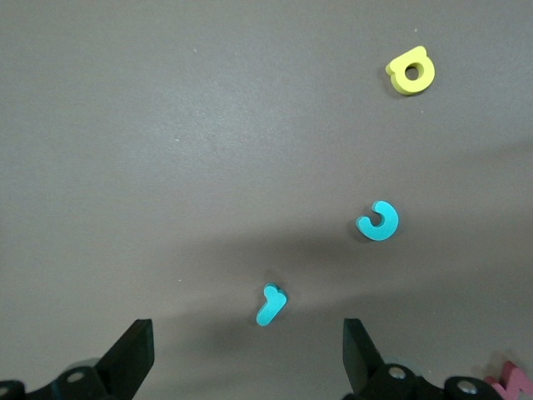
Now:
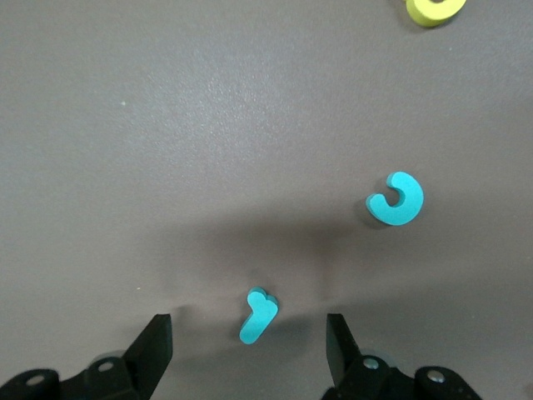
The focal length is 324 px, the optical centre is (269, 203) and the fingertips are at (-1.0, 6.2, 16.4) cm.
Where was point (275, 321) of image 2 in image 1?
[284, 309]
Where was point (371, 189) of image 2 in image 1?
[360, 213]
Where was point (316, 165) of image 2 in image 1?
[320, 193]
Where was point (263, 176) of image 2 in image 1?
[278, 199]
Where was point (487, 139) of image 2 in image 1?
[448, 179]
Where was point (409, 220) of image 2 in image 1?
[387, 237]
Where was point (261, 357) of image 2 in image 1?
[274, 336]
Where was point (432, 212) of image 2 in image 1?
[405, 232]
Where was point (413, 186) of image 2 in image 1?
[391, 211]
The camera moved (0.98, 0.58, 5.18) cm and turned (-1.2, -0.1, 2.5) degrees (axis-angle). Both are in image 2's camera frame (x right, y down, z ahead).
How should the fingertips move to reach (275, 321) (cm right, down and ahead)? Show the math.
Same point in image 1: (284, 309)
Lens distortion: small
With the camera's turn undone = (284, 309) rotated by (1.2, 0.1, -2.5) degrees = (289, 301)
Disparity in y = 301 - 321 = -20 px
Pixels from centre = 301 - 203 = 98 px
Depth = (focal length × move down - pixels from centre × move ahead) / disparity = (324 × 0.58 - 98 × 5.18) / (-20) = (187.92 - 507.64) / (-20) = -319.72 / (-20) = 16.0 cm
Right of the camera = (x - centre x) × depth / focal length = (275 - 269) × 16.0 / 324 = 0.3 cm
Down from the camera = (y - centre y) × depth / focal length = (321 - 203) × 16.0 / 324 = 5.8 cm
From the fingertips = (right, down, depth) - fingertips = (0.3, 5.8, 16.0) - (-1.0, 6.2, 16.4) = (1.3, -0.4, -0.4) cm
Is that point where the fingertips would close? yes
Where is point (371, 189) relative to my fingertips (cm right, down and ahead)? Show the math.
Same point in image 1: (360, 213)
Lens distortion: small
With the camera's turn undone = (360, 213) rotated by (1.2, 0.1, -2.5) degrees = (361, 202)
Disparity in y = 202 - 189 = 13 px
Pixels from centre = 202 - 203 = -1 px
Depth = (focal length × move down - pixels from centre × move ahead) / disparity = (324 × 0.58 - (-1) × 5.18) / 13 = (187.92 - (-5.18)) / 13 = 193.1 / 13 = 14.9 cm
Right of the camera = (x - centre x) × depth / focal length = (371 - 269) × 14.9 / 324 = 4.7 cm
Down from the camera = (y - centre y) × depth / focal length = (189 - 203) × 14.9 / 324 = -0.6 cm
From the fingertips = (right, down, depth) - fingertips = (4.7, -0.6, 14.9) - (-1.0, 6.2, 16.4) = (5.7, -6.8, -1.5) cm
Is that point where the fingertips would close? no
